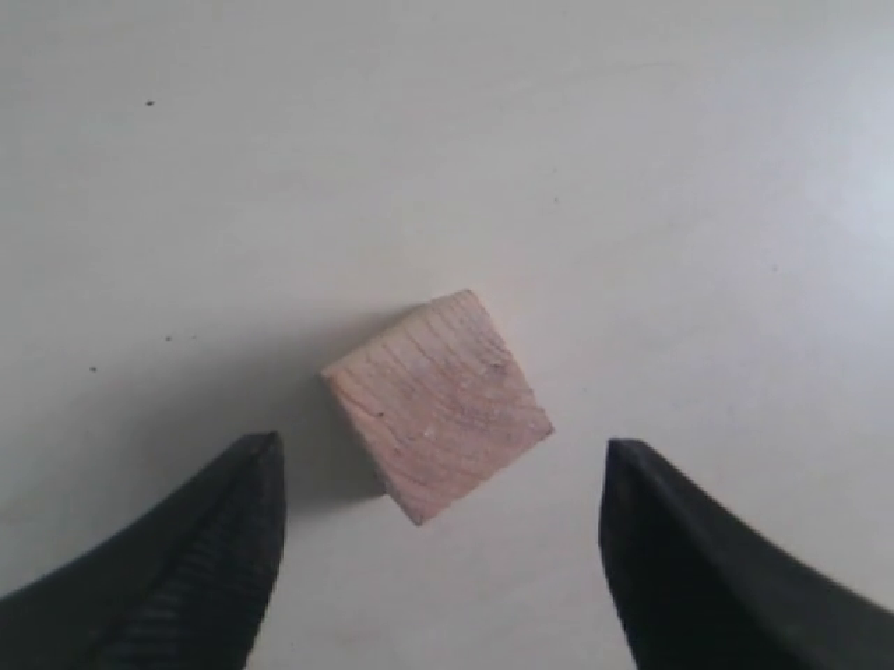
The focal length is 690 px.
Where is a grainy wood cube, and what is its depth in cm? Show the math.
Position in the image: (436, 397)
Edges: (392, 327), (484, 479)
Size in the image = √((484 − 392)² + (479 − 327)²) = 178 px
True size ≈ 4.0 cm
Depth = focal length × true size ÷ size in the image = 690 × 4.0 ÷ 178 = 15.5 cm
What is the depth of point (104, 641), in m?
0.061
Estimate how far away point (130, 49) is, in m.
0.181
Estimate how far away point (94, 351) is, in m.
0.173
